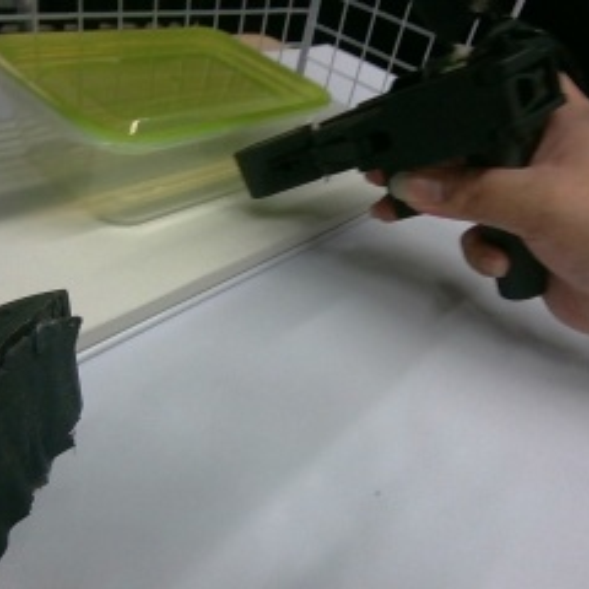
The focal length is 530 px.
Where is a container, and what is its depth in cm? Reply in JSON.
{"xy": [126, 160], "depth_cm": 22.6}
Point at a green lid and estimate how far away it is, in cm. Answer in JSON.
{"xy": [153, 89], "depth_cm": 31.2}
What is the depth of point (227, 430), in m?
0.189
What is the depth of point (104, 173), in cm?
22.7
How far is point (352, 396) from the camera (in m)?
0.216
